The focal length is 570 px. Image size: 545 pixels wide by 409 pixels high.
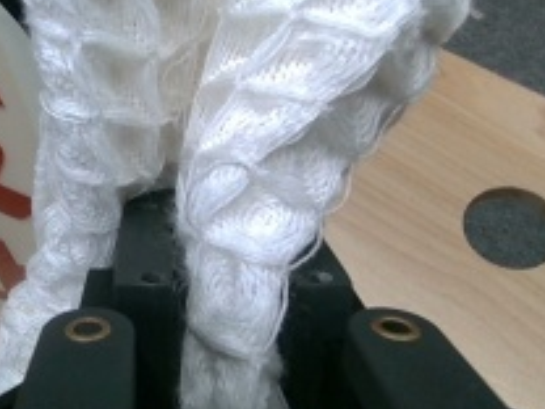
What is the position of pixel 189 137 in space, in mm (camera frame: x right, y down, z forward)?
(-13, -10, 85)

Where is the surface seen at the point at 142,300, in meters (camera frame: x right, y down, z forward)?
(-0.018, 0.013, 0.076)

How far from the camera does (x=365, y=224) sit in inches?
13.93

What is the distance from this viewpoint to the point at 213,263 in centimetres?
8.1

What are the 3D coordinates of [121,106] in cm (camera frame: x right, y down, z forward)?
(-2.3, -1.5, 8.4)

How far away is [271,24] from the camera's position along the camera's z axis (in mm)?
81

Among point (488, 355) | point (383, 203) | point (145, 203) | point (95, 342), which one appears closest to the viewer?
point (95, 342)

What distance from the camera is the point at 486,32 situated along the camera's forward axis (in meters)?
1.198

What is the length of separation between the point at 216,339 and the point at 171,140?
0.105ft

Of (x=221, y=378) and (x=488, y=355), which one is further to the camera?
(x=488, y=355)

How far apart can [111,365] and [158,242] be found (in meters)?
0.026

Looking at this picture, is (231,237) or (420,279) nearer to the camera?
(231,237)

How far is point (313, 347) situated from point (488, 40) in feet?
4.017

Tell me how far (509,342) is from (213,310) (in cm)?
27.9

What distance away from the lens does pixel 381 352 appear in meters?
0.071

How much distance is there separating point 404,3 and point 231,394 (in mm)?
57

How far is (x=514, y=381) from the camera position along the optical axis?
313 millimetres

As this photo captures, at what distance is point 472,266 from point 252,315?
0.927 feet

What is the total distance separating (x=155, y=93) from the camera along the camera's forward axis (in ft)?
0.282

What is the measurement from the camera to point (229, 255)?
8.1cm

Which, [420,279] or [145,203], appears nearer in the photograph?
[145,203]

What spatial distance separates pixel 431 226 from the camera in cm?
35.1

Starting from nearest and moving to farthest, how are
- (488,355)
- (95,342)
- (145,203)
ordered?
1. (95,342)
2. (145,203)
3. (488,355)
